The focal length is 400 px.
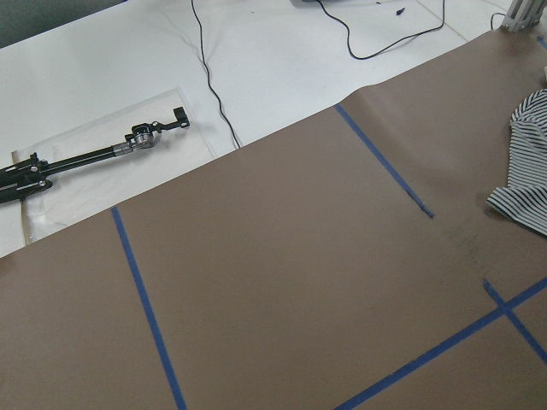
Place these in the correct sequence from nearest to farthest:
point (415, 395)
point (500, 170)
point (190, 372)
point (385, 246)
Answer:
1. point (415, 395)
2. point (190, 372)
3. point (385, 246)
4. point (500, 170)

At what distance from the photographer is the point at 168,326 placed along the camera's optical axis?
0.519m

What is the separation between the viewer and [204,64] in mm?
915

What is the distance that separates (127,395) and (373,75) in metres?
0.751

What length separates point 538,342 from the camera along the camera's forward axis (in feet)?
1.557

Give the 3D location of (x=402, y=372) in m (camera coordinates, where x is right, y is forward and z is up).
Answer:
(0.152, 0.470, -0.196)

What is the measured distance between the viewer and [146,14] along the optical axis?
102.5 cm

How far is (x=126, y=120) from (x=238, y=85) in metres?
0.251

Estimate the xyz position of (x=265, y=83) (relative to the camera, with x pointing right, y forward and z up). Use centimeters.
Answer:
(-1.9, 87.1, 27.2)

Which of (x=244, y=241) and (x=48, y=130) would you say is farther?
(x=48, y=130)

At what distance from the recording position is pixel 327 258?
549 mm

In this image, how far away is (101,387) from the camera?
1.598ft

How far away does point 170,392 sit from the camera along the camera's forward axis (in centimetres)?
47.9

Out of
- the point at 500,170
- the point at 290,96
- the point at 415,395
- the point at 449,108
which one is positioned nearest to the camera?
the point at 415,395

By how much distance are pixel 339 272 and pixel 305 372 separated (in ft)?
0.447

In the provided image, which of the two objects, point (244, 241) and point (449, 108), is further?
point (449, 108)

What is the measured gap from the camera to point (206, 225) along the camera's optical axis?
589 mm

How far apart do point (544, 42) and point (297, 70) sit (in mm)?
472

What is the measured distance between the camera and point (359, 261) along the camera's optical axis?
0.543 meters

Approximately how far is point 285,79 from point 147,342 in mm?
612

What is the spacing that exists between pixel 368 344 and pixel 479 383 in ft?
0.427

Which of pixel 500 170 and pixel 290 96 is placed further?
pixel 290 96

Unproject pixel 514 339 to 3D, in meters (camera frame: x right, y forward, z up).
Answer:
(0.291, 0.479, -0.160)
